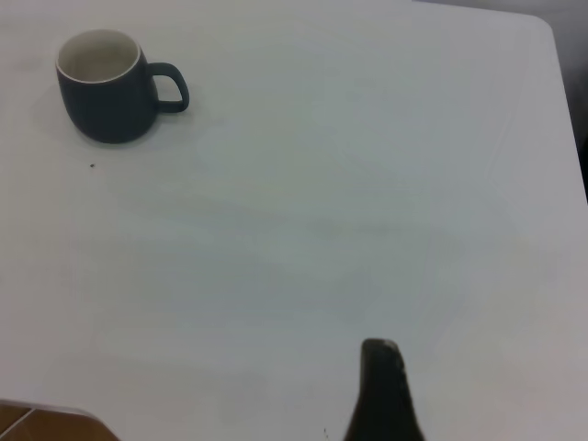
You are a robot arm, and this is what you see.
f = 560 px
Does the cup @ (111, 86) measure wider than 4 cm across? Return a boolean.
True
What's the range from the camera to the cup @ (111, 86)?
0.538 m
